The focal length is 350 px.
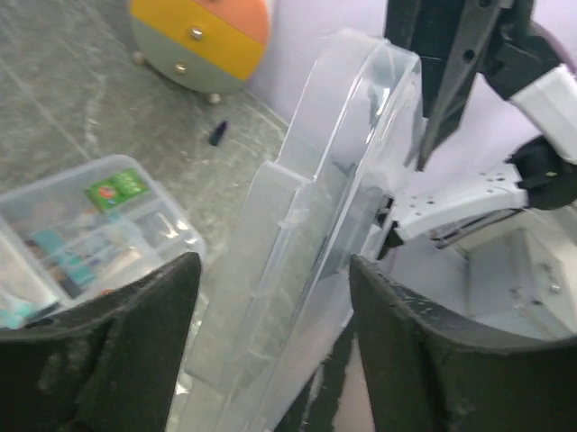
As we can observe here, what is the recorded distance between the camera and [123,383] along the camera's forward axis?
0.265 feet

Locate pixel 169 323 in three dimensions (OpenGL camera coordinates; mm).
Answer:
(-37, -34, -112)

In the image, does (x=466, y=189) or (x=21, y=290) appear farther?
(x=466, y=189)

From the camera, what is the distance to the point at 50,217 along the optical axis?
1.125 feet

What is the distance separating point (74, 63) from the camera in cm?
59.3

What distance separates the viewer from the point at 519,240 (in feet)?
2.912

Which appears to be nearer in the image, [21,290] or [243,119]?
[21,290]

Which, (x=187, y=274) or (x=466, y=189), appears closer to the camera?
(x=187, y=274)

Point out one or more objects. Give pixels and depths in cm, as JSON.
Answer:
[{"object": "large cream-and-orange cylinder", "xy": [200, 36], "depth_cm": 60.0}]

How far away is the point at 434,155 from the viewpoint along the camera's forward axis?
82.9cm

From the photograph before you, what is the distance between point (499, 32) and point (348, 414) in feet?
1.745

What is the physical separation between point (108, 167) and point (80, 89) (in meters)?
0.276

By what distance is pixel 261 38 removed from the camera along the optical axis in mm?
604

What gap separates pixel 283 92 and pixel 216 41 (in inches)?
10.53

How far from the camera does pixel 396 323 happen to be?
82 millimetres

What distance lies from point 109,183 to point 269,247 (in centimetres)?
32.4

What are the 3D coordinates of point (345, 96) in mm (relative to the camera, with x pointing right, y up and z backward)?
(19, 41, -118)

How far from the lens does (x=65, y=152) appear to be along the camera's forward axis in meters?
0.507
